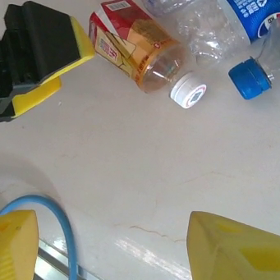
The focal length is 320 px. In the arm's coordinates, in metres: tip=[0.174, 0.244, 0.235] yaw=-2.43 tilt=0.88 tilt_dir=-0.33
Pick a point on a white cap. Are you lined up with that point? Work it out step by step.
White cap: at (189, 89)
Where the gripper would land, going straight down: (247, 206)
Gap right in the image ≈ -0.031 m
Gap up in the image ≈ 0.100 m
Image right, in the arm's axes = (cos(yaw), sin(yaw)) = (cos(-2.43), sin(-2.43)) = (-0.757, -0.653)
Image up, in the arm's axes = (-sin(yaw), cos(yaw)) = (0.653, -0.757)
Move = gap right × image right + gap up × image up = -0.031 × (-0.757, -0.653) + 0.100 × (0.653, -0.757) = (0.089, -0.055) m
Goal = tip + move = (0.174, 0.244) + (0.089, -0.055) = (0.263, 0.189) m
Length of the move = √(0.089² + (-0.055)²) = 0.105 m
Lined up (within 0.02 m)? 0.105 ≥ 0.02, so no
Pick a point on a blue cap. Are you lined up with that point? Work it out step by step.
Blue cap: at (250, 77)
Where the gripper would land, going straight down: (247, 206)
Gap right in the image ≈ 0.019 m
Gap up in the image ≈ 0.101 m
Image right, in the arm's axes = (cos(yaw), sin(yaw)) = (cos(-2.43), sin(-2.43)) = (-0.757, -0.653)
Image up, in the arm's axes = (-sin(yaw), cos(yaw)) = (0.653, -0.757)
Move = gap right × image right + gap up × image up = 0.019 × (-0.757, -0.653) + 0.101 × (0.653, -0.757) = (0.052, -0.089) m
Goal = tip + move = (0.174, 0.244) + (0.052, -0.089) = (0.226, 0.155) m
Length of the move = √(0.052² + (-0.089)²) = 0.103 m
Lined up (within 0.02 m)? 0.103 ≥ 0.02, so no
